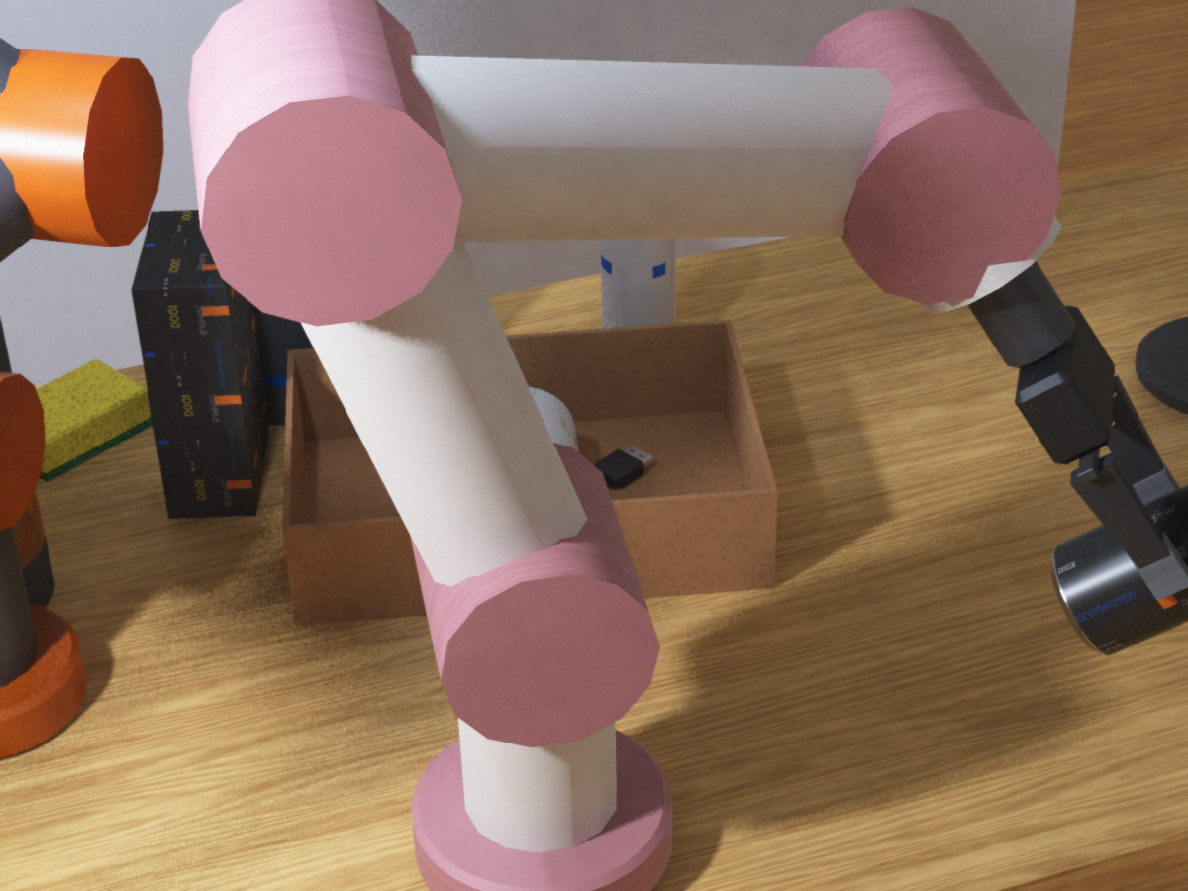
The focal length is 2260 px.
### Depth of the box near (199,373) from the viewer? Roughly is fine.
5 feet

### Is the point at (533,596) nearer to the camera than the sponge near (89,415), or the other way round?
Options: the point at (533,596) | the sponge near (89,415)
the point at (533,596)

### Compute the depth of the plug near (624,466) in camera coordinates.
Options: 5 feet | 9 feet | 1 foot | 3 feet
5 feet

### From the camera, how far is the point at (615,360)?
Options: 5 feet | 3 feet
5 feet

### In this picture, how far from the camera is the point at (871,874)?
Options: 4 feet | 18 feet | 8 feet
4 feet

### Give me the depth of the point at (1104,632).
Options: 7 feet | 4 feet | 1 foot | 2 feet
4 feet

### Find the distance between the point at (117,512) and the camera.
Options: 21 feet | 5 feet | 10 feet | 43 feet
5 feet

